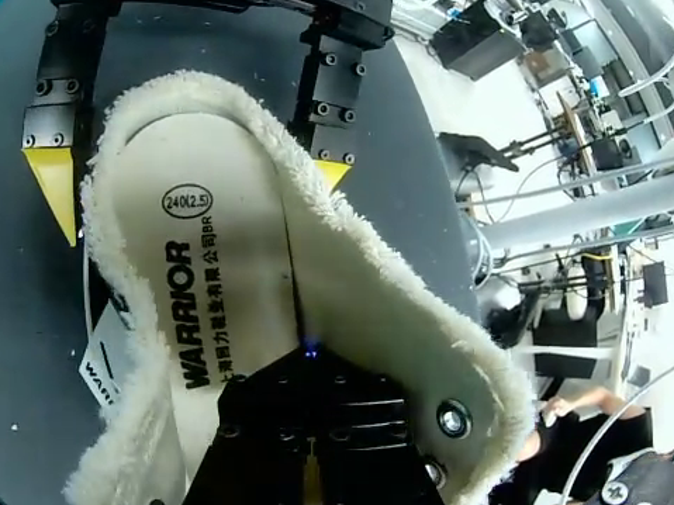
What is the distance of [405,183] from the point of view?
0.627ft

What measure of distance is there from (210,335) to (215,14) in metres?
0.189

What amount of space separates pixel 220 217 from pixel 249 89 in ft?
0.301

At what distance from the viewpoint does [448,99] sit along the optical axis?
164.4 centimetres

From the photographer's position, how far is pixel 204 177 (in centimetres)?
8.7

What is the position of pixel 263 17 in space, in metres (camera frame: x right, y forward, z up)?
(-0.046, 0.152, 0.161)

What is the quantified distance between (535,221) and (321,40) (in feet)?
2.765

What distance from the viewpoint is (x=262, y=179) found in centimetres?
9.5

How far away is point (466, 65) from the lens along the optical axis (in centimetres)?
163.5

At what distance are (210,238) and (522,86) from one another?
4.128 metres

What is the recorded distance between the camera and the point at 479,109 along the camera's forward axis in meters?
1.859

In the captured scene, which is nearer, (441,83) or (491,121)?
(441,83)

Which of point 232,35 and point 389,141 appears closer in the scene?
point 232,35

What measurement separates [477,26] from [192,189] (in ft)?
6.839

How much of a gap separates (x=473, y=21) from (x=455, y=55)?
0.960 feet

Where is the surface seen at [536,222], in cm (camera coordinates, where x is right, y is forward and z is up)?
(57.3, 70.8, 7.8)

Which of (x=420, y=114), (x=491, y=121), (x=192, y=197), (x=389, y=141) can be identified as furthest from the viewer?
(x=491, y=121)

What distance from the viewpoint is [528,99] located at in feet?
8.898

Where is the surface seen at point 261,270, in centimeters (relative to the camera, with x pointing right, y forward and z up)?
(-2.5, 9.8, -0.6)

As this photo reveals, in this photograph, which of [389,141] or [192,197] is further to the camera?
[389,141]

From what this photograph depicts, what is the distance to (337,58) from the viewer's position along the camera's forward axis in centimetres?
10.0

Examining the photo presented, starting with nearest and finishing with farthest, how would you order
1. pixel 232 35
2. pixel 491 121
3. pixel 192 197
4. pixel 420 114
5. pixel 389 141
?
pixel 192 197 < pixel 232 35 < pixel 389 141 < pixel 420 114 < pixel 491 121

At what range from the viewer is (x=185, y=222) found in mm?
85
